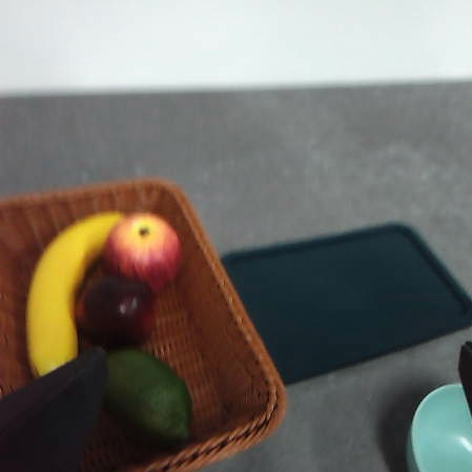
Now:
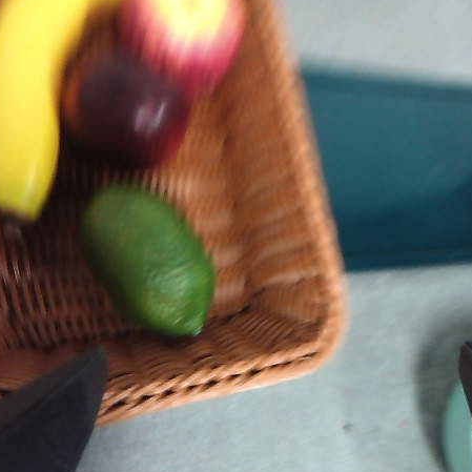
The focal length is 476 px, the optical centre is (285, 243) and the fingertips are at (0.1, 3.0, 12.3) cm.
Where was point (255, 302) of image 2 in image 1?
[230, 412]
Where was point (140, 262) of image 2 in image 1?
[133, 389]
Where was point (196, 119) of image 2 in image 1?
[166, 306]
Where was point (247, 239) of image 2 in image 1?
[215, 371]
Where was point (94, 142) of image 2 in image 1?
[97, 330]
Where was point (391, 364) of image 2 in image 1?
[356, 440]
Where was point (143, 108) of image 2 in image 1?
[123, 301]
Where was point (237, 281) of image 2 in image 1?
[215, 404]
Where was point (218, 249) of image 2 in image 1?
[196, 385]
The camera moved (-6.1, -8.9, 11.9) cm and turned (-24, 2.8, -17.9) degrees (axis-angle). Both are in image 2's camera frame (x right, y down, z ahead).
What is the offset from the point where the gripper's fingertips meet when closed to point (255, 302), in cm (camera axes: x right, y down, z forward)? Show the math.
Match in image 1: (230, 412)
Lens distortion: small
With the camera's turn undone = (230, 412) rotated by (24, -2.8, 17.9) degrees = (192, 182)
Parallax in y = 182 - 302 = -120 px
Pixels from centre = 182 - 243 = -61 px
Depth = (focal length · move down - pixels from centre · move ahead) / parallax = (476 · (-8.9) - (-61) · 11.9) / (-120) = (-4236.4 - (-725.9)) / (-120) = -3510.5 / (-120) = 29.3 cm
Right of the camera = (x - centre x) · depth / focal length = (255 - 285) · 29.3 / 476 = -1.8 cm
Down from the camera = (y - centre y) · depth / focal length = (302 - 243) · 29.3 / 476 = 3.6 cm
From the fingertips = (right, down, depth) - fingertips = (-1.8, 3.6, 29.3) - (0.1, 3.0, 12.3) = (-1.9, 0.6, 17.0) cm
If I closed now, would that point be between the fingertips? no
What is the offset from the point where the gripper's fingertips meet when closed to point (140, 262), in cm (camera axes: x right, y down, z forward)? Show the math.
Match in image 1: (133, 389)
Lens distortion: small
With the camera's turn undone = (133, 389) rotated by (24, -2.8, 17.9) degrees = (103, 132)
Parallax in y = 132 - 262 = -130 px
Pixels from centre = 132 - 243 = -111 px
Depth = (focal length · move down - pixels from centre · move ahead) / parallax = (476 · (-8.9) - (-111) · 11.9) / (-130) = (-4236.4 - (-1320.9)) / (-130) = -2915.5 / (-130) = 22.4 cm
Right of the camera = (x - centre x) · depth / focal length = (140 - 285) · 22.4 / 476 = -6.8 cm
Down from the camera = (y - centre y) · depth / focal length = (262 - 243) · 22.4 / 476 = 0.9 cm
From the fingertips = (right, down, depth) - fingertips = (-6.8, 0.9, 22.4) - (0.1, 3.0, 12.3) = (-6.9, -2.1, 10.1) cm
If I closed now, would that point be between the fingertips? no
